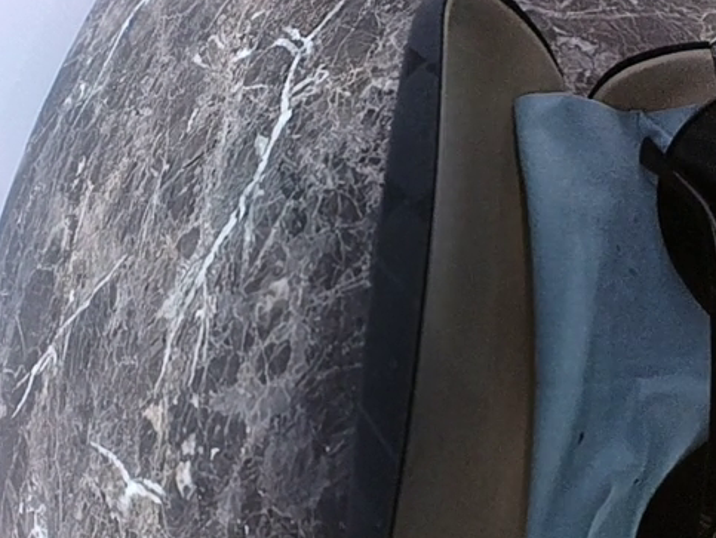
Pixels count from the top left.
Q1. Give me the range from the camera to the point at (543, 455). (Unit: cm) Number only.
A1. 10.7

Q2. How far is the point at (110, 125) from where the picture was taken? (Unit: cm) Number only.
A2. 33.3

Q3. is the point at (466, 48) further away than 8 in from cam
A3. Nope

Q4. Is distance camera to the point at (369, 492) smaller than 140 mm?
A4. Yep

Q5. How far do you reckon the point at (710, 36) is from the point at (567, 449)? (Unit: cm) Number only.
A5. 15.0

